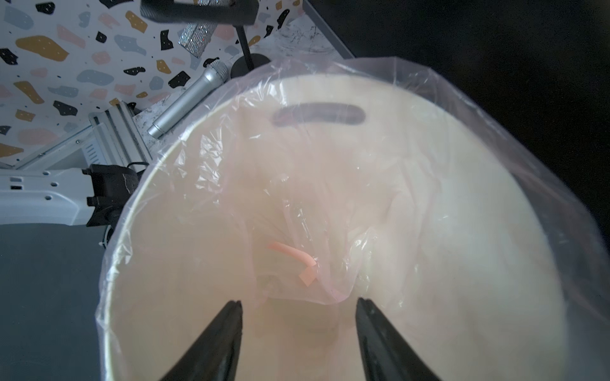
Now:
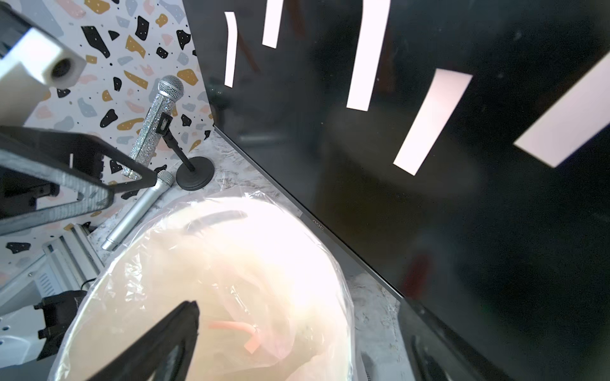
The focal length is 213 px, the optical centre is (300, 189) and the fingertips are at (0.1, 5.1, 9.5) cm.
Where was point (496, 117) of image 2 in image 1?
out of view
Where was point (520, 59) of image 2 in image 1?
out of view
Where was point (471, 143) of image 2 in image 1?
out of view
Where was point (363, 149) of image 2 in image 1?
out of view
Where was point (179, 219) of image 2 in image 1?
[284, 91]
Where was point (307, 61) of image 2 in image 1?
out of view
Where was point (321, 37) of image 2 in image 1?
out of view
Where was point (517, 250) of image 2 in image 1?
out of view
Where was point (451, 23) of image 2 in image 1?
out of view
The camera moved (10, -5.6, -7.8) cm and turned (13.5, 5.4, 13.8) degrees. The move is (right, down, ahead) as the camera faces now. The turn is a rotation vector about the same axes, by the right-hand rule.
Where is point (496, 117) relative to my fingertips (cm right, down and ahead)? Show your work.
Same point in image 1: out of view, so can't triangulate
Depth by eye ≈ 13.0 cm
Right of the camera ≈ 12.0 cm
Down from the camera ≈ -4.1 cm
From the fingertips = (right, down, depth) − fingertips = (12.0, -4.1, 13.0) − (0.1, 5.1, 9.5) = (11.9, -9.2, 3.5) cm
If I closed now, would that point be between the fingertips? no
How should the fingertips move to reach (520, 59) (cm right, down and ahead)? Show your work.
Same point in image 1: out of view, so can't triangulate
Depth by eye ≈ 11.2 cm
Right of the camera ≈ 11.6 cm
Down from the camera ≈ -6.4 cm
From the fingertips = (right, down, depth) − fingertips = (11.6, -6.4, 11.2) − (0.1, 5.1, 9.5) = (11.5, -11.5, 1.7) cm
If I closed now, would that point be between the fingertips? no
